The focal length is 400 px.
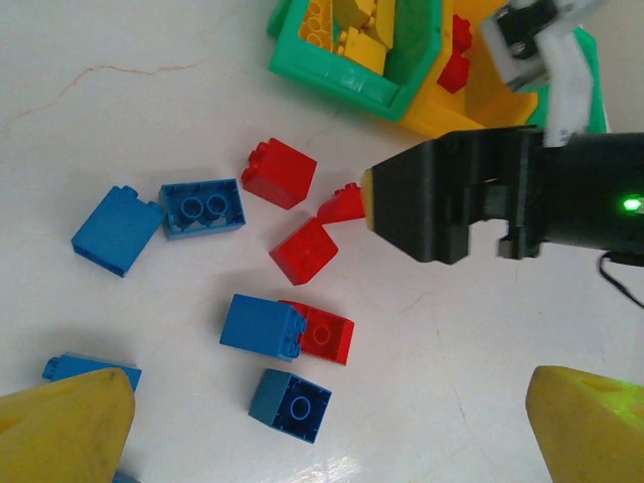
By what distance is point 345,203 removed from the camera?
0.292 m

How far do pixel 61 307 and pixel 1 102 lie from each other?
0.406ft

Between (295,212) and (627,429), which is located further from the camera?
(295,212)

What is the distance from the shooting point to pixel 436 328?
0.353 metres

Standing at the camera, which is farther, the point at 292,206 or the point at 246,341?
the point at 292,206

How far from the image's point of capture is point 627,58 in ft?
2.127

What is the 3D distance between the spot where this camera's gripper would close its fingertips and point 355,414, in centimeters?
22.6

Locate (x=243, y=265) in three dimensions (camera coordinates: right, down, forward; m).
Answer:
(-0.056, 0.017, 0.278)

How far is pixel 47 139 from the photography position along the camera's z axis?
23.4 centimetres

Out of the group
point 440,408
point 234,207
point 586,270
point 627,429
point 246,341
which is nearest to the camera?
point 627,429

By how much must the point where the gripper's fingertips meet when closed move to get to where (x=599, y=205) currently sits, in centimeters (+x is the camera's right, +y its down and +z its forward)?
(11.9, -5.0, 7.7)

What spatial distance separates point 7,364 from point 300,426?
16.1 centimetres

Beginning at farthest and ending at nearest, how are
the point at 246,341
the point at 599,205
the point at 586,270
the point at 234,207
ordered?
the point at 586,270, the point at 234,207, the point at 246,341, the point at 599,205

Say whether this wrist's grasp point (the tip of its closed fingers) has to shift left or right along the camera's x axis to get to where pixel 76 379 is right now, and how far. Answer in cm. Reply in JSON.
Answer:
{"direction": "left", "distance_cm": 5.5}

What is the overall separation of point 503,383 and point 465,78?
309 millimetres

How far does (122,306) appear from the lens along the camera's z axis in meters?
0.235

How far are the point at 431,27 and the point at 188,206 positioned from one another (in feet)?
0.762

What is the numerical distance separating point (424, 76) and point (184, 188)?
209mm

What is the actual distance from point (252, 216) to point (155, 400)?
0.134m

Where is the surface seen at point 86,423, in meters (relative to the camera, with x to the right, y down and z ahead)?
(-0.047, 0.036, 0.078)

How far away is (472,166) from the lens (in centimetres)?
17.4

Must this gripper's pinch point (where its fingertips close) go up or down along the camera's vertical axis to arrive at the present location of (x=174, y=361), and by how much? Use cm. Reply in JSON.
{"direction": "down", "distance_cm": 4.0}

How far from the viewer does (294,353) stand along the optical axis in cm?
24.4

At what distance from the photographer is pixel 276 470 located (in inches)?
10.24

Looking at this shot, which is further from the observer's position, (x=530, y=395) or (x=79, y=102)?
(x=79, y=102)

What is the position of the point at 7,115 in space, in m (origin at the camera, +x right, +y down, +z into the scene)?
(-0.182, -0.073, 0.226)

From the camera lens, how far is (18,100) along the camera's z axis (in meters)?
0.230
